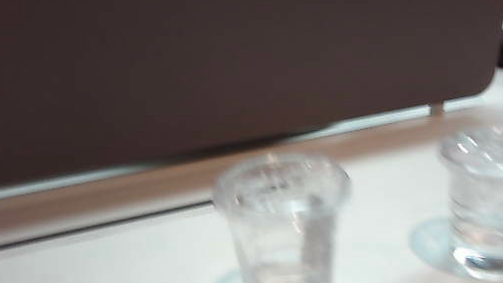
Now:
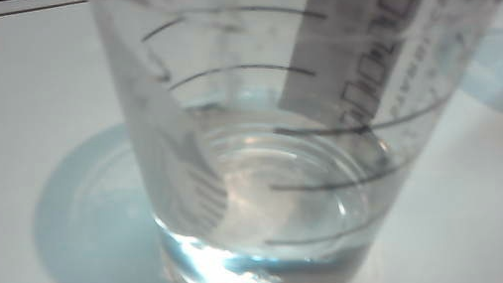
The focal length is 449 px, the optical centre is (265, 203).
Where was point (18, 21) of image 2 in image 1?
[202, 215]
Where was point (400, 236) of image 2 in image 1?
out of view
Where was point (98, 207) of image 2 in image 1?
out of view
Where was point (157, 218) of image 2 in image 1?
out of view
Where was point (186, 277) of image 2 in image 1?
out of view
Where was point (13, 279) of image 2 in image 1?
out of view
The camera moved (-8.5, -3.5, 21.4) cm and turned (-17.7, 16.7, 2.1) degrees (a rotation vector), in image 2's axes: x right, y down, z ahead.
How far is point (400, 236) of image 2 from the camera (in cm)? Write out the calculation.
Same point in image 1: out of view, so can't triangulate
Depth ≈ 16.9 cm
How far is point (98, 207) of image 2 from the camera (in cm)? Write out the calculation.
Same point in image 1: out of view, so can't triangulate
Depth ≈ 16.8 cm
